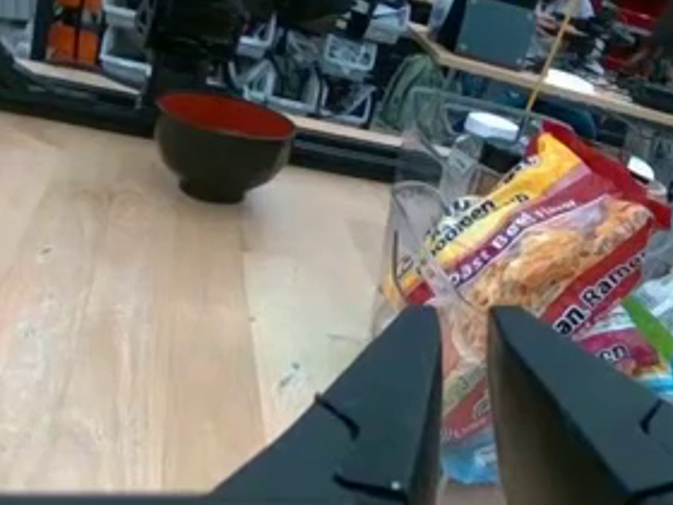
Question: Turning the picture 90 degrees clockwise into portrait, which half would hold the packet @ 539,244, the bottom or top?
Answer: bottom

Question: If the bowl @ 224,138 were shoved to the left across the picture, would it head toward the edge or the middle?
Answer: the edge

